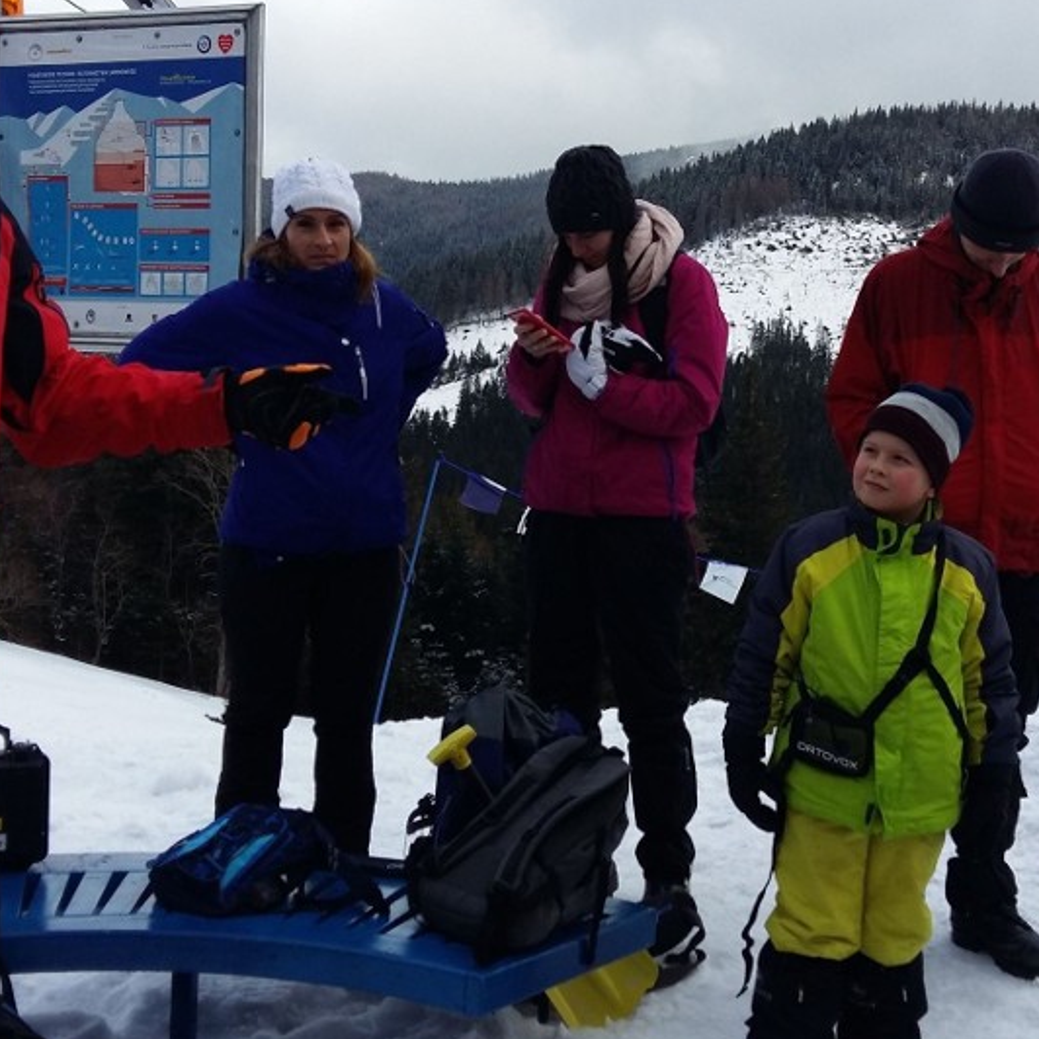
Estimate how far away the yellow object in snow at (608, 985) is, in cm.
323.2
